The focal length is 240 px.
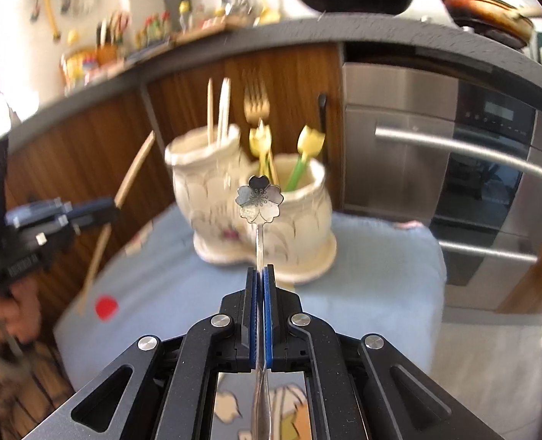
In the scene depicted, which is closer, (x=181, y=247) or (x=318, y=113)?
(x=181, y=247)

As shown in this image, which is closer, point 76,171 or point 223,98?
point 223,98

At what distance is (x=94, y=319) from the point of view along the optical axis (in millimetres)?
230

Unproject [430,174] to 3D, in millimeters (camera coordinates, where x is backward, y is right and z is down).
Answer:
(-359, 297, -83)

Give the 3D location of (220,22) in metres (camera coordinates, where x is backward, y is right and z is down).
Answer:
(-0.273, -0.078, -0.318)

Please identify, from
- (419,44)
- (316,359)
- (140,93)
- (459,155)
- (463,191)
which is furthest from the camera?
(140,93)

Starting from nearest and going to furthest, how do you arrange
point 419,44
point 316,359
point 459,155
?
point 316,359 → point 419,44 → point 459,155

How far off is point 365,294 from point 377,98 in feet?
0.987

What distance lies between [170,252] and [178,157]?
0.166m

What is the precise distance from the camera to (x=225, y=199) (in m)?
0.223

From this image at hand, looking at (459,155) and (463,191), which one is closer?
(459,155)

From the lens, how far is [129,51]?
2.080 feet

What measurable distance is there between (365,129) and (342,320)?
312mm

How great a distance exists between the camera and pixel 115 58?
0.608 meters

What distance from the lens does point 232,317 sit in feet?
0.275

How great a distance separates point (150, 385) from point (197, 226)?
203mm

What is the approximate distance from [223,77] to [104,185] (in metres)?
0.357

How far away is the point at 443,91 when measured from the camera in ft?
0.850

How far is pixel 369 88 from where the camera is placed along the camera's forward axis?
1.035 feet

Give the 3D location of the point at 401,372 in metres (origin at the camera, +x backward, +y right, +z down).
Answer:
(-0.052, 0.040, 0.046)

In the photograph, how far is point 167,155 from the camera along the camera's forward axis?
0.214 m

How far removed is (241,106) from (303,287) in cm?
35.8

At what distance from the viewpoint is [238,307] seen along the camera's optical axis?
0.293ft
